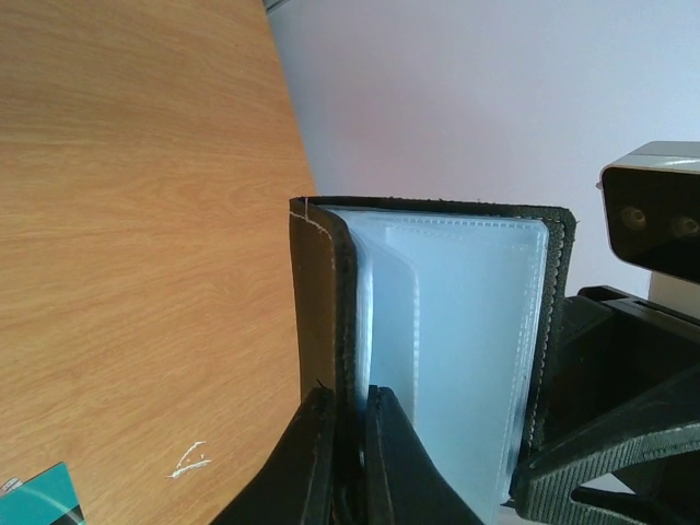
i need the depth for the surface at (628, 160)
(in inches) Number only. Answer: 5.9
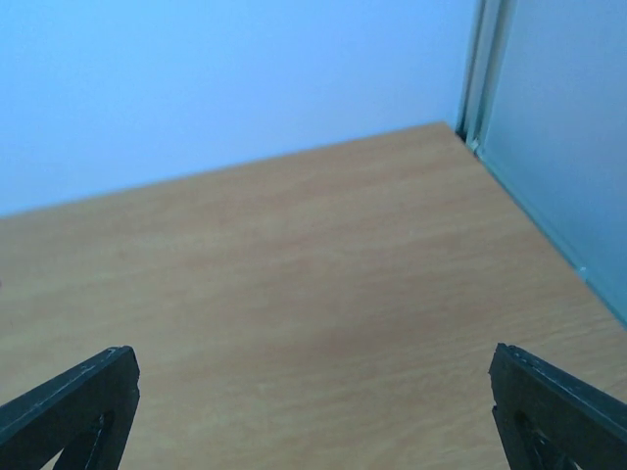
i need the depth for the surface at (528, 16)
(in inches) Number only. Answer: 14.7
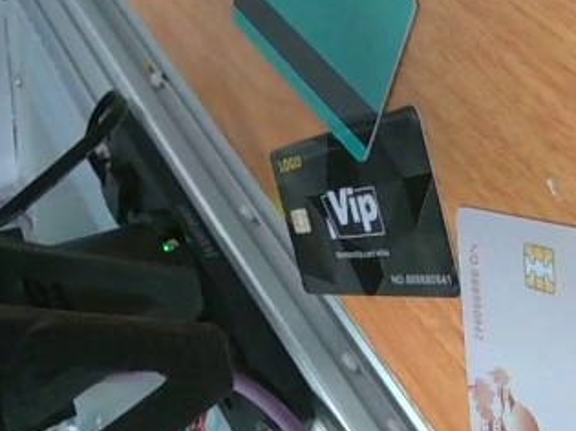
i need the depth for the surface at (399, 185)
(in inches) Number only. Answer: 8.0
